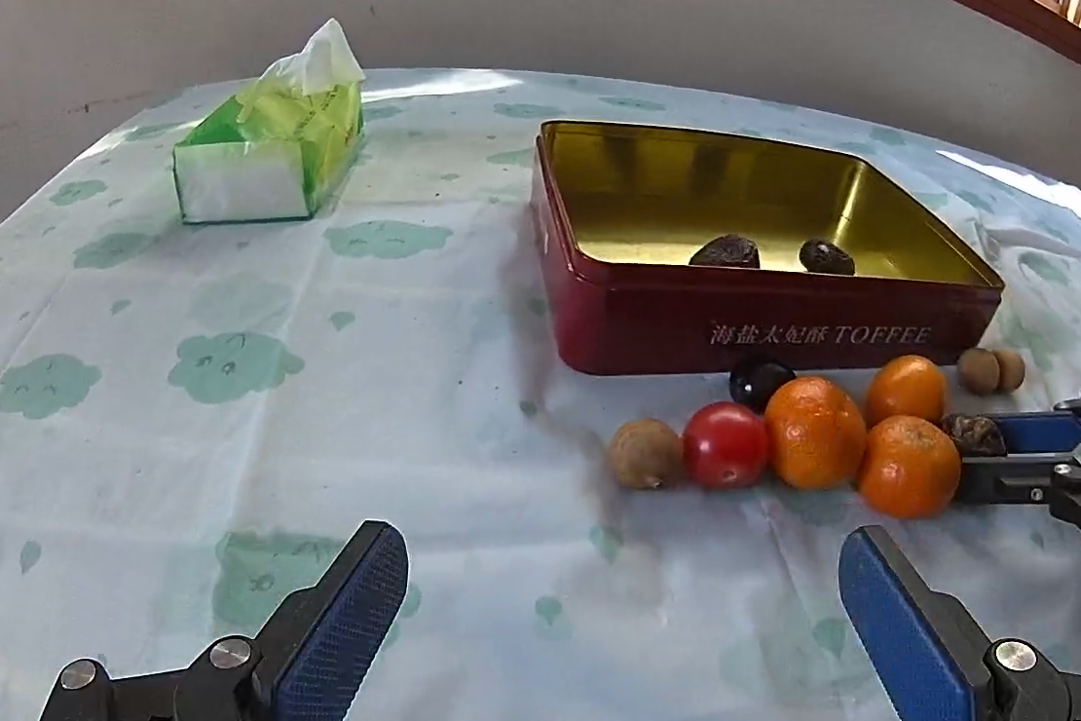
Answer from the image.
If a sonar at the camera pinged, whose echo would come back last, the green tissue pack or the small brown fruit near column 643, row 452?
the green tissue pack
Someone ordered these by distance from the lens, farthest first: the small brown fruit near column 643, row 452, then the green tissue pack. Is that wrong or correct?
wrong
Is it a mistake to try to cover the small brown fruit near column 643, row 452 with a cloth cut exactly to the outline of the green tissue pack?
no
Would a sleeve tailored to the green tissue pack be too loose on the red tomato near column 724, row 439?
yes
Would choosing the small brown fruit near column 643, row 452 be an error if the request was for whichever of the small brown fruit near column 643, row 452 and the green tissue pack is further left in the image?
yes
From the camera, which is not to the left of the other, the green tissue pack or the red tomato near column 724, row 439?
the red tomato
